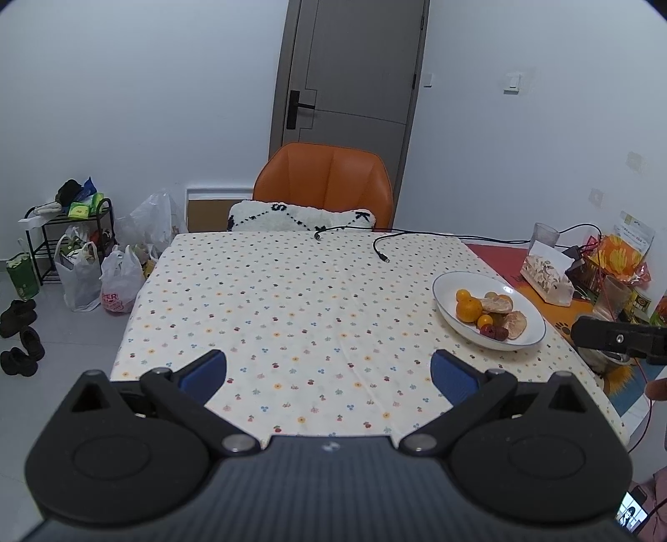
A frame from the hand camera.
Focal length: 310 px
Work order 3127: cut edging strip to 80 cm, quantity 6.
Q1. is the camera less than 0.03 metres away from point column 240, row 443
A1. No.

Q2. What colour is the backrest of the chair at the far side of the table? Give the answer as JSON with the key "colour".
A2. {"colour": "orange-brown"}

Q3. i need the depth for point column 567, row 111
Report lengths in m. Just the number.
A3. 0.762

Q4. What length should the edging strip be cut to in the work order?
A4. 80 cm

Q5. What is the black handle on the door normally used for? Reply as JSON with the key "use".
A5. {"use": "opening and closing the door"}

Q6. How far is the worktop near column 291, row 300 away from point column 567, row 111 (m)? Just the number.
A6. 1.169

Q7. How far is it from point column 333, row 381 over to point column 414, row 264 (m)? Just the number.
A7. 0.367

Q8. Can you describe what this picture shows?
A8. A gripper reaches over a table with a patterned cloth and a plate of fruit, with a chair, a door and some bags on the floor beyond it.

